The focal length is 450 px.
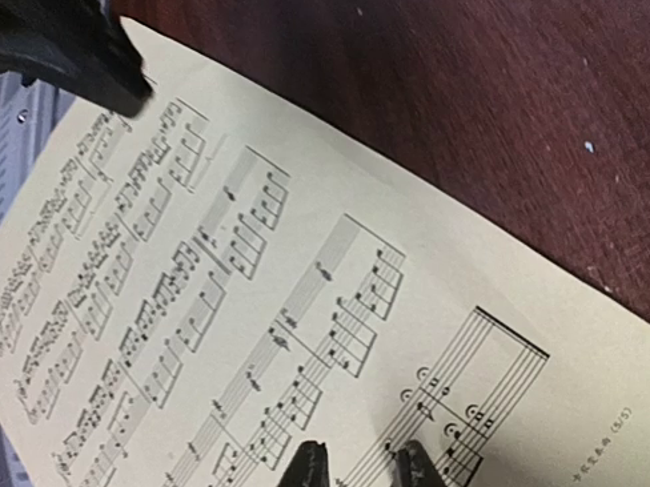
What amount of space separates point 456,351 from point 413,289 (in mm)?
20

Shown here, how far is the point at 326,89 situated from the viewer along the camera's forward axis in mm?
145

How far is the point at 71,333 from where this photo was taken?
178 mm

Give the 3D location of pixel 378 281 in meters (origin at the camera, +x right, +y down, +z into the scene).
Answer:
(0.015, 0.011, 0.125)

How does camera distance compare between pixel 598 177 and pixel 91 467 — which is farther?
pixel 91 467

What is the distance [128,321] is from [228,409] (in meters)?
0.06

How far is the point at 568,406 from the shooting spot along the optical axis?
0.10m

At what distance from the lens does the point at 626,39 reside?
10.3cm

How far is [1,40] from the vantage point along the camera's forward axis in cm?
7.7

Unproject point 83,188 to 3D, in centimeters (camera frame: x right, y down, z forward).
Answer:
(-11.5, -2.5, 19.3)

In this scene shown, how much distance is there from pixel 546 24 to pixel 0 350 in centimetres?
28.6

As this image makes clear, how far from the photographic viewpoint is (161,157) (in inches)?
6.81

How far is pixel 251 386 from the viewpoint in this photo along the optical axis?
13.6cm

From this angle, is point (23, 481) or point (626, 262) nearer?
point (626, 262)

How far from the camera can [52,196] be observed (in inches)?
8.00

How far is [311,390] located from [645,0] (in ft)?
0.52

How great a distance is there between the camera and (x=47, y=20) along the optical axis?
0.203 ft

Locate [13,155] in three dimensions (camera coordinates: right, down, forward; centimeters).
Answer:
(-20.4, -5.4, 24.3)

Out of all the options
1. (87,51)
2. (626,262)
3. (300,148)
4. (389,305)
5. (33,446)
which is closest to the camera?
(87,51)

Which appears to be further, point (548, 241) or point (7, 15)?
point (548, 241)

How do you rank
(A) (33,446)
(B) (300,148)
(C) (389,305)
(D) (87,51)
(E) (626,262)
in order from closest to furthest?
(D) (87,51) < (E) (626,262) < (C) (389,305) < (B) (300,148) < (A) (33,446)

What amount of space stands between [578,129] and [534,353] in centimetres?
6.1
